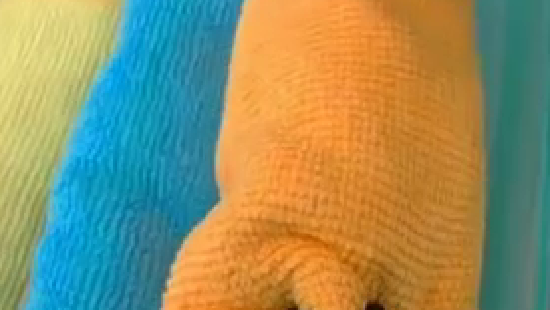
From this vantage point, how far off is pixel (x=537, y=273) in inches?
6.2 inches
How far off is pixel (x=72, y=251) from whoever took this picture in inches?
5.6 inches
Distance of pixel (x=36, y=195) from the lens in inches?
6.6 inches
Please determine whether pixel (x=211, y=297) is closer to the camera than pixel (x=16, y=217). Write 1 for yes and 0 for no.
1
